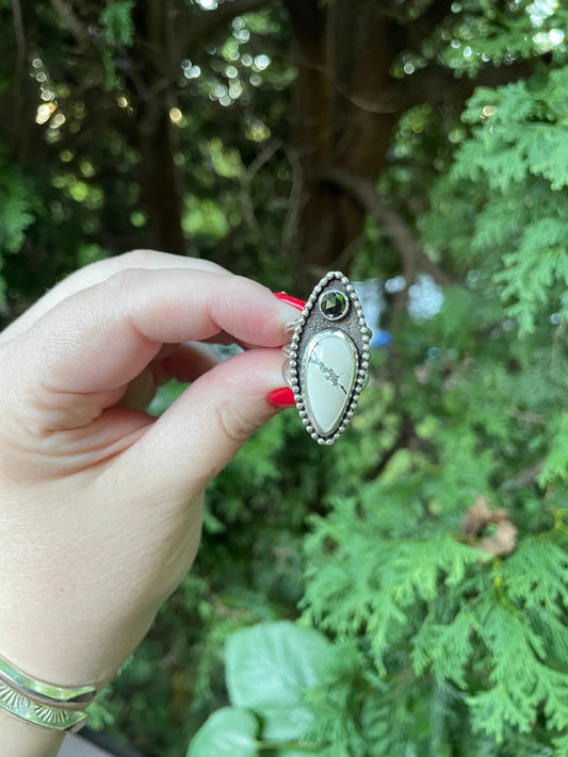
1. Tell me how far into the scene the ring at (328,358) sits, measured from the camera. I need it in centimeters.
22.0cm
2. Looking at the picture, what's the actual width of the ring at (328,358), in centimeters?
1.7cm
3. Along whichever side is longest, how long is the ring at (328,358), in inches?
1.5in
